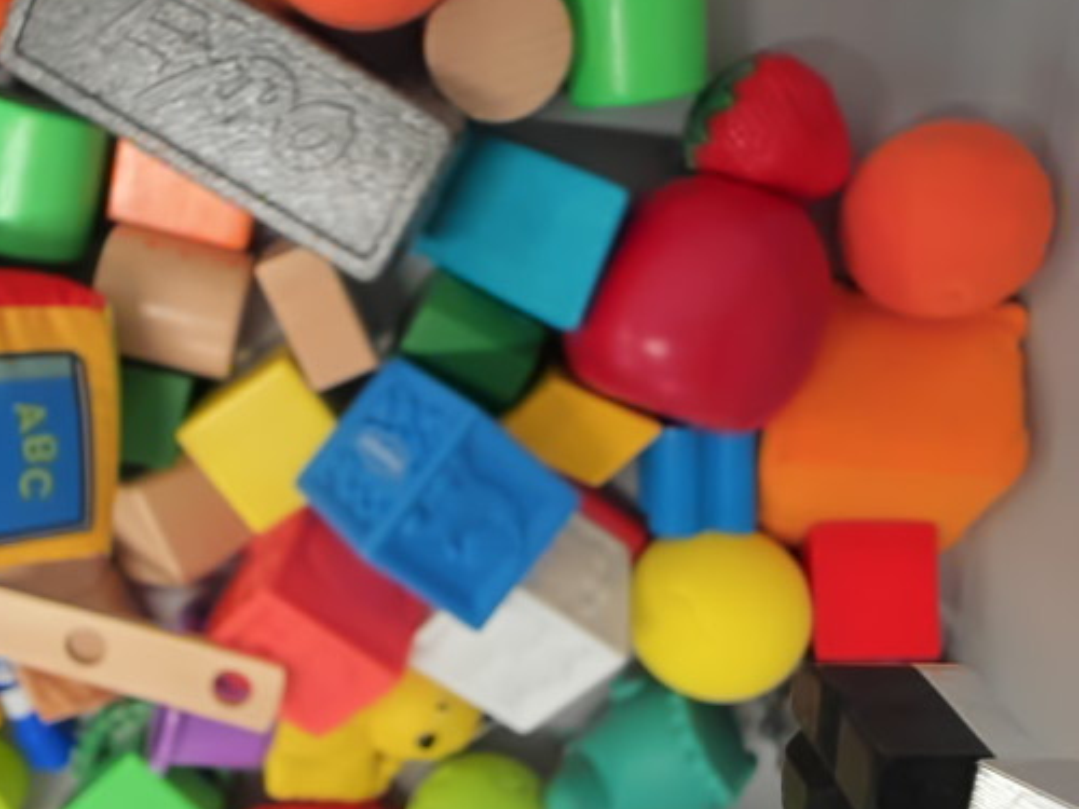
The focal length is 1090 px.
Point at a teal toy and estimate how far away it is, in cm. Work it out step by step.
Pixel: (659, 756)
Opposite edges: (579, 738), (732, 803)
Size in pixels = √((732 − 579)² + (803 − 738)²) = 166 px
Physical size ≈ 5.8 cm
Depth = focal length × physical size / size in pixels = 1090 × 5.8 / 166 = 38.1 cm
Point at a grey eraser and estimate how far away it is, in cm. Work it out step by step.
Pixel: (227, 87)
Opposite edges: (173, 166), (263, 14)
Size in pixels = √((263 − 173)² + (166 − 14)²) = 177 px
Physical size ≈ 4.9 cm
Depth = focal length × physical size / size in pixels = 1090 × 4.9 / 177 = 30.2 cm
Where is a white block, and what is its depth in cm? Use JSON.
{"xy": [527, 648], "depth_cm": 35.7}
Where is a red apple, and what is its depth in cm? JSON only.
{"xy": [708, 303], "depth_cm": 31.1}
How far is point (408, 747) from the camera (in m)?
0.394
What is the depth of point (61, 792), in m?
0.443
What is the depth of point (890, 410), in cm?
35.0
